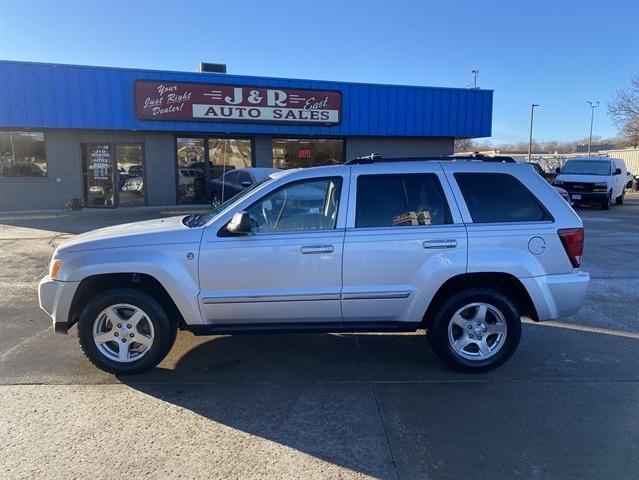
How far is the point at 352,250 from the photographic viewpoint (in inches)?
167

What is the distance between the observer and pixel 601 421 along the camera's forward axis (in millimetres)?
3609

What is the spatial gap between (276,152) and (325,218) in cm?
1689

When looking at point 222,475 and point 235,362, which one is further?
point 235,362

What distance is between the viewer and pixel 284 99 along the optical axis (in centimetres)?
1947

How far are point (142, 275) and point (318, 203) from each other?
1667 mm

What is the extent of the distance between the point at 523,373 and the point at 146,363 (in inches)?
131

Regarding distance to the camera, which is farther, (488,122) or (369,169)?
(488,122)

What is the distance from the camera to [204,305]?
4.29 meters

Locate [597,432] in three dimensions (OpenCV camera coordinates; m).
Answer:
(1.93, 1.33, 3.47)

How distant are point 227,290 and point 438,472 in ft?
7.18

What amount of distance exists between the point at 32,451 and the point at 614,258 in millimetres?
10124

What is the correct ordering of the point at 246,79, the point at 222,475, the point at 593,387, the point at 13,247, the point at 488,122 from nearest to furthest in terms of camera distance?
the point at 222,475 → the point at 593,387 → the point at 13,247 → the point at 246,79 → the point at 488,122

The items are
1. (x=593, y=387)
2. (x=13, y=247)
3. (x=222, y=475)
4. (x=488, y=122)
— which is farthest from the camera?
(x=488, y=122)

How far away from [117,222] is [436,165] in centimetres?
1214

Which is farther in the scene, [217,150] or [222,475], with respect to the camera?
[217,150]

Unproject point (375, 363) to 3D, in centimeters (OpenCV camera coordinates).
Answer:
(53, 115, 468)

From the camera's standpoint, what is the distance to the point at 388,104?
67.9 ft

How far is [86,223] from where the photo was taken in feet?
48.4

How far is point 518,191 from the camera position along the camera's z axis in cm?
451

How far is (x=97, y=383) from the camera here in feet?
13.9

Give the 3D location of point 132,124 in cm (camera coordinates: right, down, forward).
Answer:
(-668, -411, 1783)

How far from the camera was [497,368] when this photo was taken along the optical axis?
14.8ft
